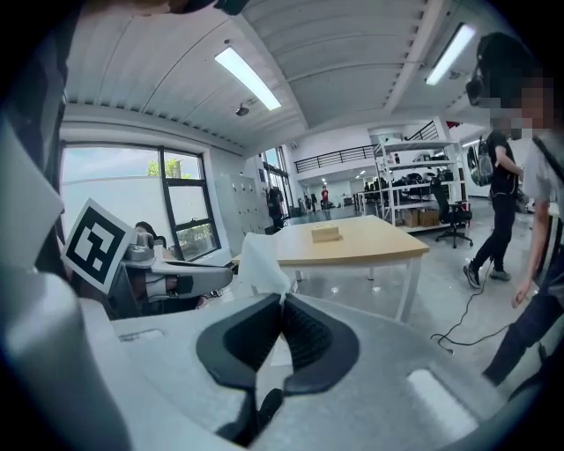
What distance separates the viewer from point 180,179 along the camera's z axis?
2.04 m

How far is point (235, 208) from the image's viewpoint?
2.39 metres

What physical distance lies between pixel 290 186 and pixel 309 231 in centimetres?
457.4

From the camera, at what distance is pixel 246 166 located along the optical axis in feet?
11.37

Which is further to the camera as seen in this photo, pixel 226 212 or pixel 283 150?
pixel 283 150

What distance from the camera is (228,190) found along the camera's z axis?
2362 millimetres

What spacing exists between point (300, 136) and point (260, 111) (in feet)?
3.79

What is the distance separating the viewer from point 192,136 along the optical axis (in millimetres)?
1906

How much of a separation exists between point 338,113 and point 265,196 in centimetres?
301.8

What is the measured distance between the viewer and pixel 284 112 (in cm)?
212.2

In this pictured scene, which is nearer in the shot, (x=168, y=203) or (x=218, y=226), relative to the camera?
(x=168, y=203)

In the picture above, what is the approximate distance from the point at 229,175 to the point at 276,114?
1523 mm

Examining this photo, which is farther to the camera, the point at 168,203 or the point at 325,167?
the point at 325,167

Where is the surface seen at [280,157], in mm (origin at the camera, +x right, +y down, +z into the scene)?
(-95, -2836, 5122)

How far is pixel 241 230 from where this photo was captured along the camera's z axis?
2468 mm

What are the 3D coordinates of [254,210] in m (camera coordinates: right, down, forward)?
(-0.634, -0.351, 2.884)

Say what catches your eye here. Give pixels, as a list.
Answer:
- white tissue (258, 257)

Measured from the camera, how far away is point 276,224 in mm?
3810
